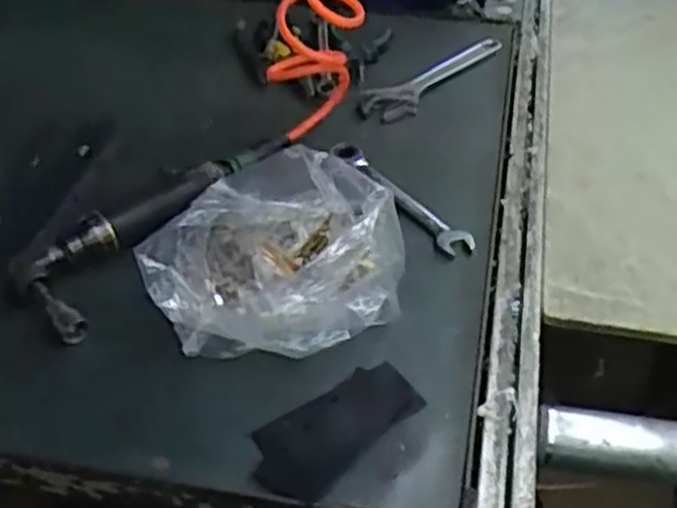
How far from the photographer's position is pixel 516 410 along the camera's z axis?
1.948 feet

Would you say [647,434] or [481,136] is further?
[481,136]

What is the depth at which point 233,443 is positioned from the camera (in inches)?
22.29

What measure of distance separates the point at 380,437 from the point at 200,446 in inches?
4.97

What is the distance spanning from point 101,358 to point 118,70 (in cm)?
61.9

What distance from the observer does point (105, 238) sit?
705 millimetres

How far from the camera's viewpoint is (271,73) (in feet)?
2.610

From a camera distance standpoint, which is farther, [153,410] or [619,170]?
[619,170]

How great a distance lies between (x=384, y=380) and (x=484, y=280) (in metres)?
0.150

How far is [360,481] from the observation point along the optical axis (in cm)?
54.5

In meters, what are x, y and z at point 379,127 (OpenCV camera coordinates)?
(0.046, -0.141, 0.883)

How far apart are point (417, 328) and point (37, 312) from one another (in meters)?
0.302

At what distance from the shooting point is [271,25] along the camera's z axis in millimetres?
968

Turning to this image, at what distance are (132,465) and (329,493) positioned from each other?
134 mm

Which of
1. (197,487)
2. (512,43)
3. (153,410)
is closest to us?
(197,487)

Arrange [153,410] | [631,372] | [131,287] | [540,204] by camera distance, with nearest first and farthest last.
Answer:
[153,410] < [131,287] < [540,204] < [631,372]

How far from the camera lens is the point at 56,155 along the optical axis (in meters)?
0.829

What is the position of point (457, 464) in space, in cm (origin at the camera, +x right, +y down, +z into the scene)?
(8.3, 14.7, 55.5)

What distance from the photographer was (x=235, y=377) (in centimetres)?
60.7

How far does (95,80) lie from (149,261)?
2.088 feet

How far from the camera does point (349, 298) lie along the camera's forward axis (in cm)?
58.8

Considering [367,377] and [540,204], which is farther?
[540,204]

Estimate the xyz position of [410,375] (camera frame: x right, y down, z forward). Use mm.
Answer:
(56, 93, 610)
